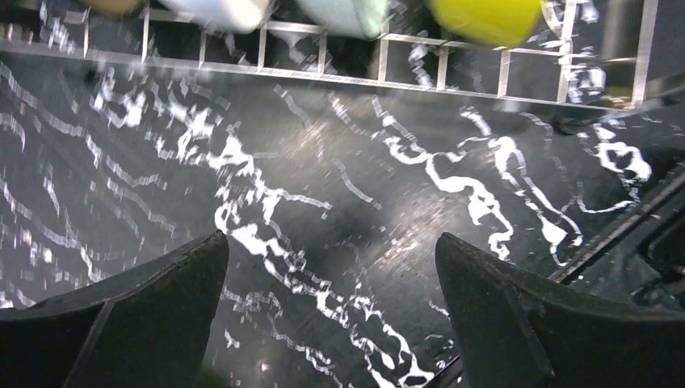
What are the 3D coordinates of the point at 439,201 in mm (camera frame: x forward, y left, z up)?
(270, -79, -3)

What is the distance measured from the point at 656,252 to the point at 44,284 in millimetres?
487

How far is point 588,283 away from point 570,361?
261 millimetres

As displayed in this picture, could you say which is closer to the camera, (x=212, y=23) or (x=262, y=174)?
(x=212, y=23)

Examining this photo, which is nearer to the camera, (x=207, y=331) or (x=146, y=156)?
(x=207, y=331)

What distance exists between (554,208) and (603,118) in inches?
2.97

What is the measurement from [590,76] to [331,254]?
239mm

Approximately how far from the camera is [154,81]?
27.0 cm

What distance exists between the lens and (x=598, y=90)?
0.262 m

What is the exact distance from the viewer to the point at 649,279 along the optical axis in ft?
0.884

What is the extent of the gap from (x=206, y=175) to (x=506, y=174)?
0.763ft

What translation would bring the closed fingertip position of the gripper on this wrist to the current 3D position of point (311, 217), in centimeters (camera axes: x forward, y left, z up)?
(12.4, 1.7, 0.2)

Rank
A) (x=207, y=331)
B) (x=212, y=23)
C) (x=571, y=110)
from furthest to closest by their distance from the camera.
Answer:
(x=571, y=110), (x=212, y=23), (x=207, y=331)

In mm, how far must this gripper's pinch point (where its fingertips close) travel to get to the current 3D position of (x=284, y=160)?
135

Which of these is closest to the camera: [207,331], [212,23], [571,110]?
[207,331]

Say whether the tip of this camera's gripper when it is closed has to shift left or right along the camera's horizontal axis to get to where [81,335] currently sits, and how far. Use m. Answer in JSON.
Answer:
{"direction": "left", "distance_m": 0.045}

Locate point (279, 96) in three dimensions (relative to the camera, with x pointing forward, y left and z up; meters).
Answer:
(0.268, 0.043, 0.077)

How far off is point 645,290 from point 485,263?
26.3cm

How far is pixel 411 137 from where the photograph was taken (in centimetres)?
26.8

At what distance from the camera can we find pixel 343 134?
0.881 feet

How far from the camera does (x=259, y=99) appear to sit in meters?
0.268

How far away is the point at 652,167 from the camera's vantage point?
26.5cm

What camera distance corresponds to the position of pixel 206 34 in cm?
26.6

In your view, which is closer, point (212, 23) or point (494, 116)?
point (212, 23)

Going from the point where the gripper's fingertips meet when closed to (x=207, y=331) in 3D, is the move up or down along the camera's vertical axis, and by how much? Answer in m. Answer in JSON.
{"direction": "down", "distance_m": 0.031}

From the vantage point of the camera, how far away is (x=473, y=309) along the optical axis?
10.8 centimetres

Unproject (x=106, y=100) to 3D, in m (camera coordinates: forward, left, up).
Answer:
(0.271, 0.181, 0.076)
